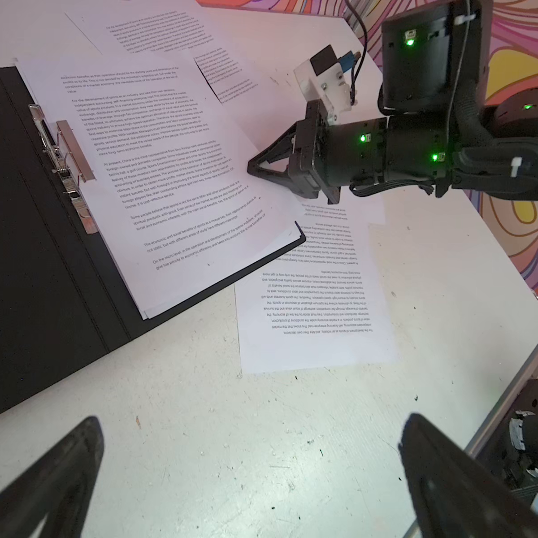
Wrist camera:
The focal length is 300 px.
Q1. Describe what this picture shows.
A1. A black robotic arm with green lights reaches over printed pages and an open black folder with a metal clip on a white table, with a colorful patterned surface behind it and two dark gripper fingers at the bottom edge.

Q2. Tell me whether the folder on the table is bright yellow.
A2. No, the folder is black.

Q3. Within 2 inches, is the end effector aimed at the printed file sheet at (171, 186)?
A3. No

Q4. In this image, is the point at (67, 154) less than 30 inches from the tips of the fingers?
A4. Yes

